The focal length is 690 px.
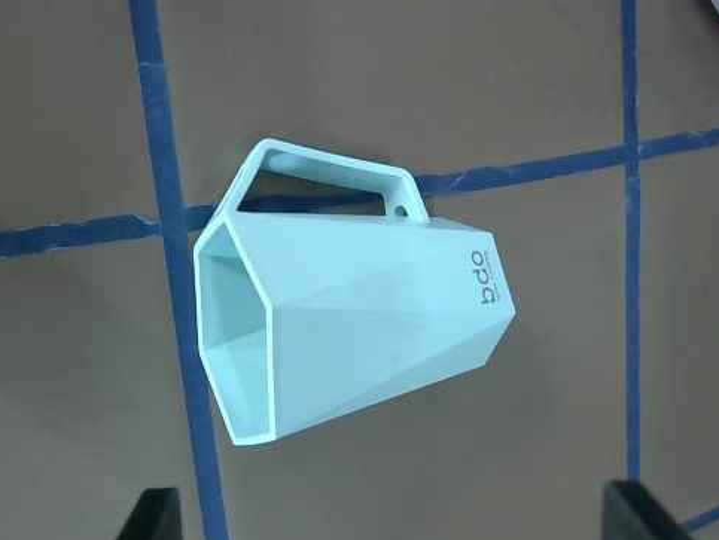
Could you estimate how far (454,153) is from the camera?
32.0 cm

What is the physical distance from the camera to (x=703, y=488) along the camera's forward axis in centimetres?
44.4

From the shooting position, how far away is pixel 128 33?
24.9cm

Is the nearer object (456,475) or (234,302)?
(234,302)

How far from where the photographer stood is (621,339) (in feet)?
1.276

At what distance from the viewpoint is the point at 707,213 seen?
403 millimetres

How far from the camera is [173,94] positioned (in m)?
0.259

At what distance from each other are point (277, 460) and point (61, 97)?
0.174 meters

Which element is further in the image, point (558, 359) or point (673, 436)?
point (673, 436)

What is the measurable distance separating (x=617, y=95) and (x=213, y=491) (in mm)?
275

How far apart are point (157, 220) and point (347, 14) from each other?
0.381 feet

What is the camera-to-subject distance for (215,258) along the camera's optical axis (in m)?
0.272

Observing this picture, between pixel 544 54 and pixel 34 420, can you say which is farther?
pixel 544 54

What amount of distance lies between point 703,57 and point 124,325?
1.083 ft

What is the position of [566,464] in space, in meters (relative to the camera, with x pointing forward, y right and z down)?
(0.386, 0.113, 0.107)

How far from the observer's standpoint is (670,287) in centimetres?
40.0

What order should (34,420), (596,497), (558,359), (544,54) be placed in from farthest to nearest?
1. (596,497)
2. (558,359)
3. (544,54)
4. (34,420)

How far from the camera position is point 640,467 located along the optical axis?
41.5 centimetres

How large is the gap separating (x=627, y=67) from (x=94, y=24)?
26.0cm

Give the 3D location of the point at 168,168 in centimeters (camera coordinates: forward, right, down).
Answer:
(26.3, -7.4, -3.9)

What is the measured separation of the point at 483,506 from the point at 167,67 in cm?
26.5

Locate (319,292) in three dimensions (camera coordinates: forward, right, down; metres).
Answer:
(0.223, -0.013, 0.007)

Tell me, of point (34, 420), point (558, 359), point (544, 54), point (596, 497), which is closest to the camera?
point (34, 420)
